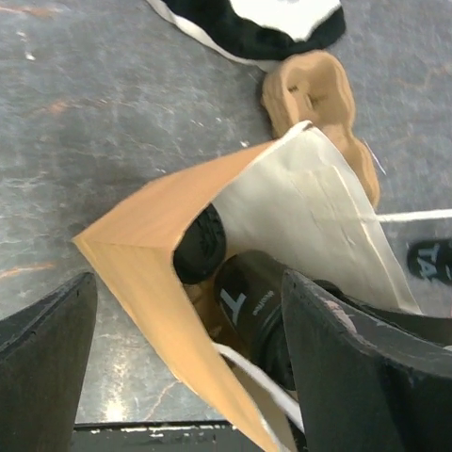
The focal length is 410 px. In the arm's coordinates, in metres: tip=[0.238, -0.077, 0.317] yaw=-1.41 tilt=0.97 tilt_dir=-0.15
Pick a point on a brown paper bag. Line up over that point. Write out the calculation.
Brown paper bag: pixel (282, 187)
Where the gripper would land: (72, 250)
Error right in the picture ≈ 0.134 m
Error up in the picture ≈ 0.052 m
Picture right, in the arm's axes = (cos(yaw), sin(yaw)) = (cos(-1.41), sin(-1.41)) = (0.160, -0.987)
Picture up, in the arm's axes = (-sin(yaw), cos(yaw)) = (0.987, 0.160)
Move = error right · picture right + error up · picture up = 0.134 · (0.160, -0.987) + 0.052 · (0.987, 0.160) = (0.073, -0.124) m
Target = tip + move = (0.238, -0.077) + (0.073, -0.124) = (0.311, -0.201) m
Length of the move = √(0.073² + (-0.124)²) = 0.144 m
Lined up already (within 0.02 m)? 0.144 ≥ 0.02, so no
